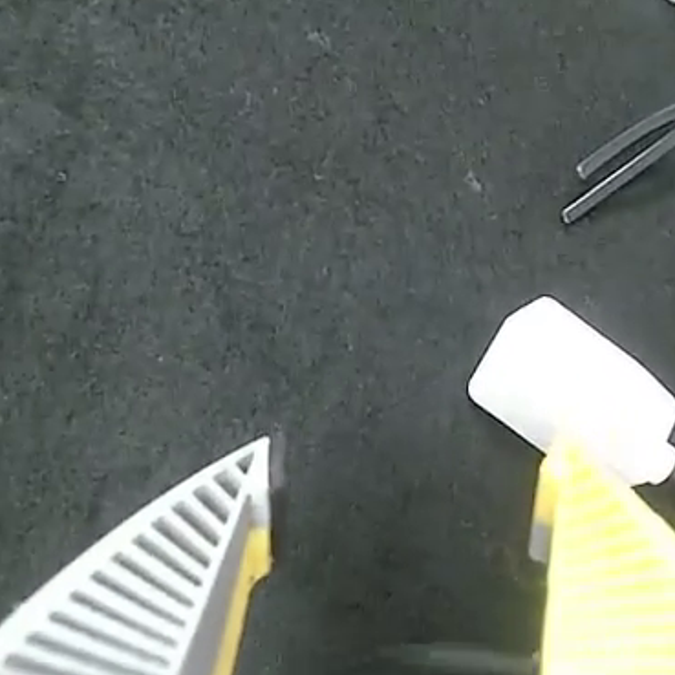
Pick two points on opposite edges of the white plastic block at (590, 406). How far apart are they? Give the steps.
Actual size: about 5.6 cm
Edge pixels: (495, 337), (674, 467)
Size in pixels = sqrt((674 - 495)^2 + (467 - 337)^2) = 221 px
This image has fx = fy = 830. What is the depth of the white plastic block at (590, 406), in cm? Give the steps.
Depth = focal length * actual size / size in pixels = 830 * 5.6 / 221 = 21.0 cm
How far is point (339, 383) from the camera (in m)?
0.212
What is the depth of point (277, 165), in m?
0.228
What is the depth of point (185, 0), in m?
0.238
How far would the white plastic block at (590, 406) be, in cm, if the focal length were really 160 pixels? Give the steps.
Depth = focal length * actual size / size in pixels = 160 * 5.6 / 221 = 4.1 cm
